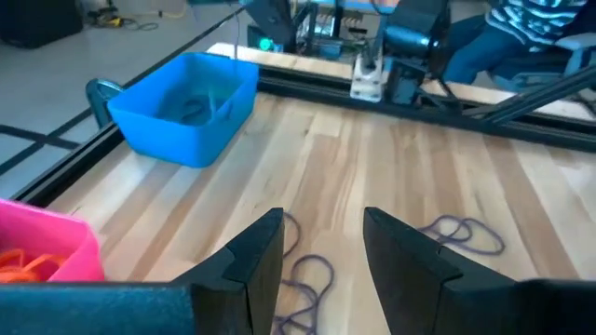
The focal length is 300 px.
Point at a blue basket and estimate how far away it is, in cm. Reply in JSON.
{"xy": [172, 127], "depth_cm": 32.5}
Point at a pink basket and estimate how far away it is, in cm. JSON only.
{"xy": [40, 232], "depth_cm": 23.9}
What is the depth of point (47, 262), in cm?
24.6
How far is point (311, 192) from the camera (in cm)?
35.6
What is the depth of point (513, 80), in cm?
169.0
